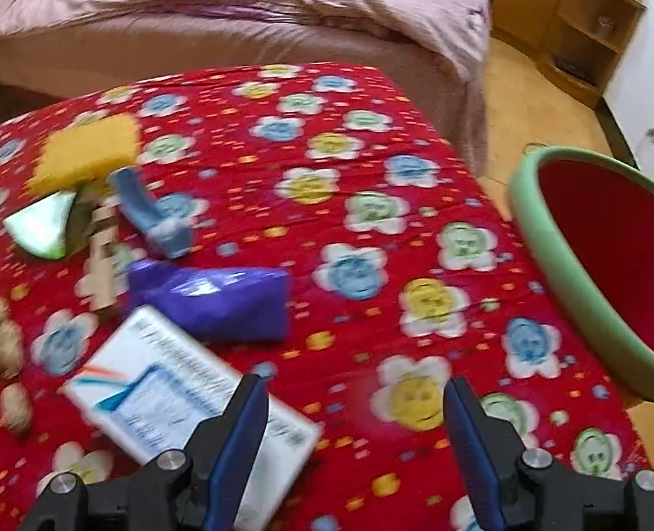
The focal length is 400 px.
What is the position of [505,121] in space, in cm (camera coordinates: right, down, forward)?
(78.1, -65.2, 154.6)

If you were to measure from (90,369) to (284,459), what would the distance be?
0.081 meters

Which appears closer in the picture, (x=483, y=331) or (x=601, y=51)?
(x=483, y=331)

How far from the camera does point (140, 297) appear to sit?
0.161m

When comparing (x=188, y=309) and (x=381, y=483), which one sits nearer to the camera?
(x=381, y=483)

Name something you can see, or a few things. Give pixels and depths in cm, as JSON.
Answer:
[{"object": "white box", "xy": [193, 394], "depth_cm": 13.4}]

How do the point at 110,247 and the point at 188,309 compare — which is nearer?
the point at 188,309

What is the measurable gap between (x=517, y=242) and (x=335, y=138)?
0.499ft

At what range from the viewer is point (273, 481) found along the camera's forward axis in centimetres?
12.1

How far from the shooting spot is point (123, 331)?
14.1 cm

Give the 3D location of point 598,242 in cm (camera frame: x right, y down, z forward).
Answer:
(29.6, -2.8, 35.8)

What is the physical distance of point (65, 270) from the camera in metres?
0.193

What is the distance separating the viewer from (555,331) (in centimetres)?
19.4

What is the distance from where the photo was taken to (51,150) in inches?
9.10

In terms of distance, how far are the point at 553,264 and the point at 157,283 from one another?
0.698ft

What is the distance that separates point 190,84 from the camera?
333mm

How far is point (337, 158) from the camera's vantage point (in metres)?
0.269

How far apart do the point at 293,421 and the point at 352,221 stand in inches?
5.14
